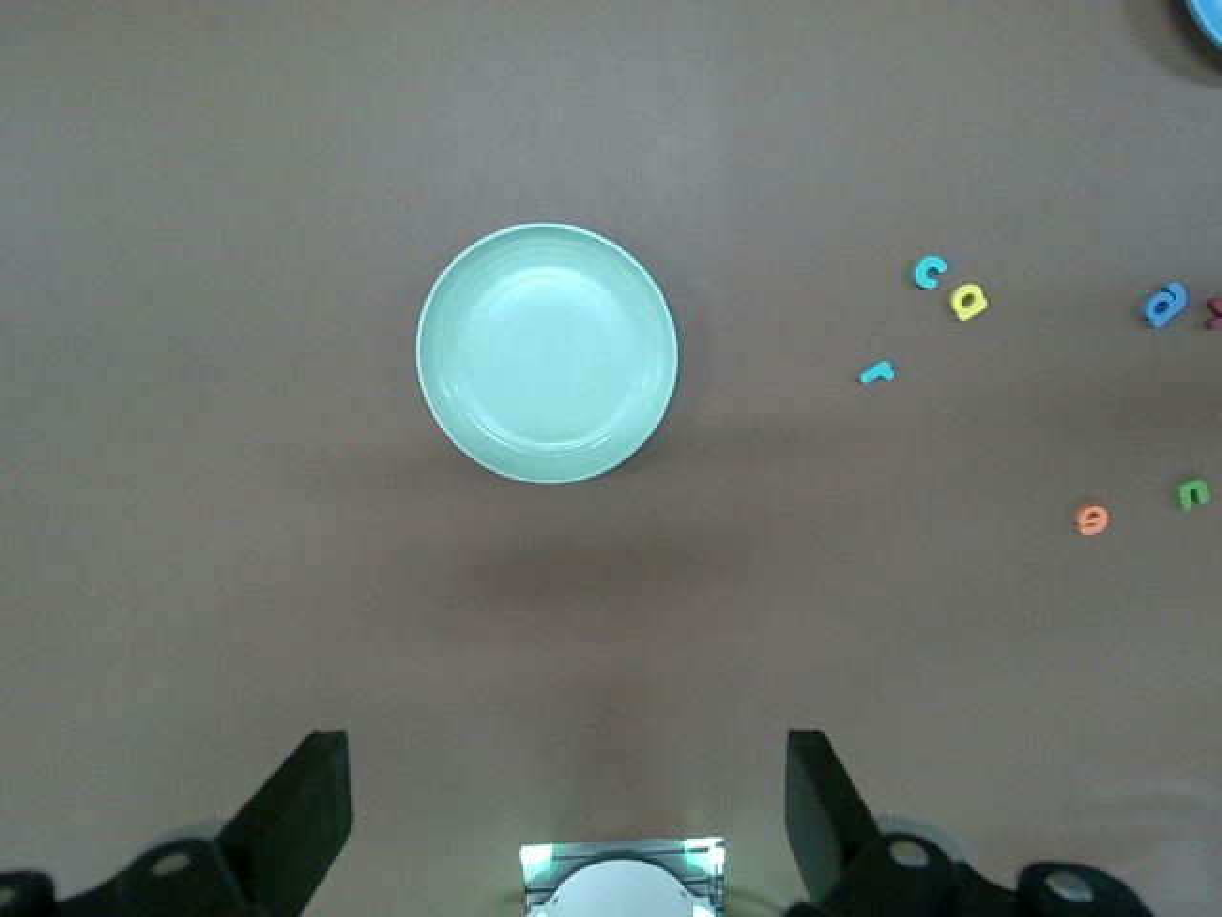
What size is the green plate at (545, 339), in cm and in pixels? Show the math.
Real size: about 19.7 cm
Opposite edges: (417, 353), (676, 353)
Apparent size = 676 - 417 = 259 px
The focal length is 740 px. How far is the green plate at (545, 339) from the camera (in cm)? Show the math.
Depth = focal length * real size / apparent size = 740 * 19.7 / 259 = 56.3 cm
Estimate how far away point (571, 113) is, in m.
0.545
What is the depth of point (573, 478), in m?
0.587
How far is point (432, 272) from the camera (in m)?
0.571
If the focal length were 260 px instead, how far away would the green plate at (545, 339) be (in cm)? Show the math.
Depth = focal length * real size / apparent size = 260 * 19.7 / 259 = 19.8 cm
